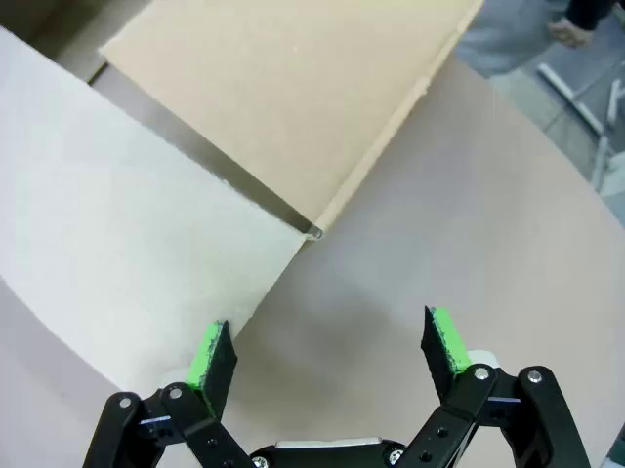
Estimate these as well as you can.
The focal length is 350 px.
Q1. what's the real distance the point at [254, 150] to the point at [154, 421]
Answer in m.
A1. Just about 0.106 m.

Q2. Please compute the straight-line distance between the point at [107, 168] and the point at [23, 169]. Answer in m.
A2. It's about 0.052 m.

Q3. Less than 0.26 m between the lens and the point at [13, 242]? True or false?
A3. true

Q4. What's the as-the-crow-flies distance from the point at [71, 409] to the point at [13, 242] in m?
A4. Looks like 0.158 m.

